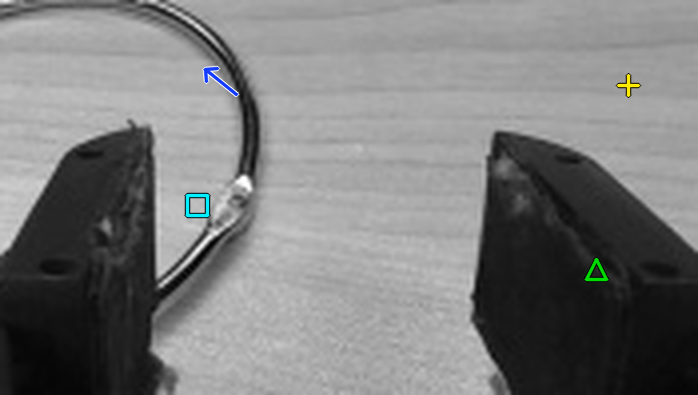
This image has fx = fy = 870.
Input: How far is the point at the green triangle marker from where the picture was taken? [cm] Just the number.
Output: 7.8
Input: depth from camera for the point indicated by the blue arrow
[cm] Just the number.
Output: 17.4
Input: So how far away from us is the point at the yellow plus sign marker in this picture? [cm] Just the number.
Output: 17.6
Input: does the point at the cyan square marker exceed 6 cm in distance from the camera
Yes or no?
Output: Yes
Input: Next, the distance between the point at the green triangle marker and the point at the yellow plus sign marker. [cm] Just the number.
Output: 10.7
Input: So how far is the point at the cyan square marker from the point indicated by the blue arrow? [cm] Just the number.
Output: 3.3
